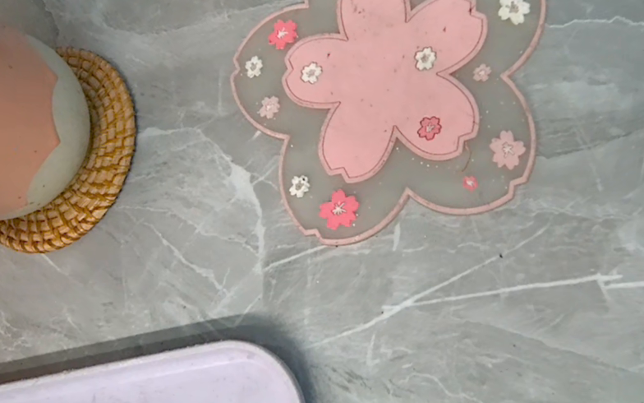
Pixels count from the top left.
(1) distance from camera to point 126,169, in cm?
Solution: 29.7 cm
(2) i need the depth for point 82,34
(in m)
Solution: 0.327 m
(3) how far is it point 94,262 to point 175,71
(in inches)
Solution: 4.0 in
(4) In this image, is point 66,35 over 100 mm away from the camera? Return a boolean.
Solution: true
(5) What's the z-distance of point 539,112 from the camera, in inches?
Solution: 9.4 in
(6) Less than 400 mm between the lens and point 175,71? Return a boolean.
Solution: true
